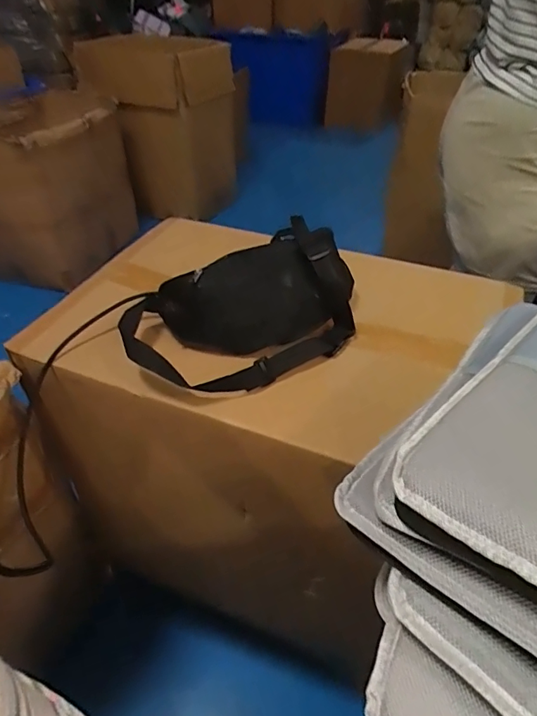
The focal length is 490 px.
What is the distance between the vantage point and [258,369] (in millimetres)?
551

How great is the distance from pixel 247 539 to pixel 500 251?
0.701 m

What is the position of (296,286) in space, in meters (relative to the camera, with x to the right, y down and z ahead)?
(0.034, -0.087, 0.587)

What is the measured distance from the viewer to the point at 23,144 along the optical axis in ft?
5.543

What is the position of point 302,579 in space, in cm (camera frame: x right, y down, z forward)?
(4.4, 29.0, 63.5)

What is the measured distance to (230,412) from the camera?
1.742 feet

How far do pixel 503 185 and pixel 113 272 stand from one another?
0.694m

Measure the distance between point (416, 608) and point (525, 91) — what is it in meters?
0.842

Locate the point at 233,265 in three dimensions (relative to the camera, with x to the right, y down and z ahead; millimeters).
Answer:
(-42, -111, 587)

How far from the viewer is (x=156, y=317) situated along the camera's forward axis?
0.655 meters

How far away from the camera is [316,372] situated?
0.576 meters

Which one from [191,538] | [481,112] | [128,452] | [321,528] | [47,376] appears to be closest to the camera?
[321,528]

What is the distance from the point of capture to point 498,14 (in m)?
0.810

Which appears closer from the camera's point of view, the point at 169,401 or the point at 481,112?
the point at 169,401

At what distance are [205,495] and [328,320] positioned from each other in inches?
10.98

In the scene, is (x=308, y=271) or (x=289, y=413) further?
(x=308, y=271)

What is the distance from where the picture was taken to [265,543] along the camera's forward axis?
61.9 cm

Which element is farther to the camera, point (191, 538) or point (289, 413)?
point (191, 538)

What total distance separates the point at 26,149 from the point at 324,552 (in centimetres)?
173.0

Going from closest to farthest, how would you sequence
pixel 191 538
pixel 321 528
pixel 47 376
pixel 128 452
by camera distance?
pixel 321 528
pixel 47 376
pixel 128 452
pixel 191 538

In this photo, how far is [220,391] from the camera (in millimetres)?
537

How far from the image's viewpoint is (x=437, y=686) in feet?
0.848

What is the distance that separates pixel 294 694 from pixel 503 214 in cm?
97.5
